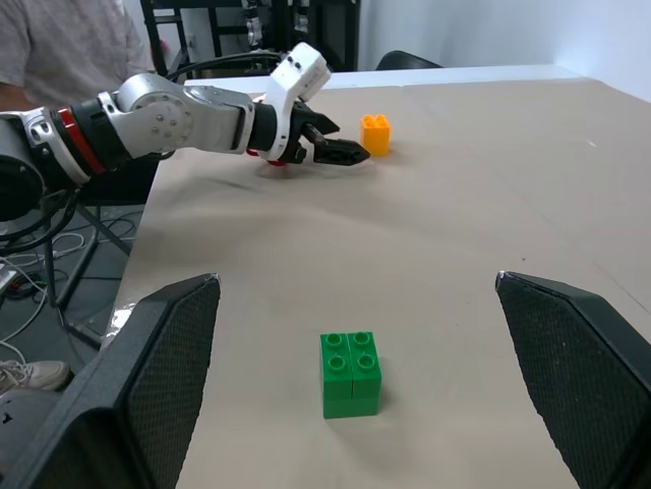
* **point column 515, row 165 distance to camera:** 478 mm.
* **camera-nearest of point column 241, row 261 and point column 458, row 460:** Point column 458, row 460.
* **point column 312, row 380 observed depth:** 242 mm.
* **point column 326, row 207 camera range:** 399 mm.
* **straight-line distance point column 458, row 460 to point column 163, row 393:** 186 mm.
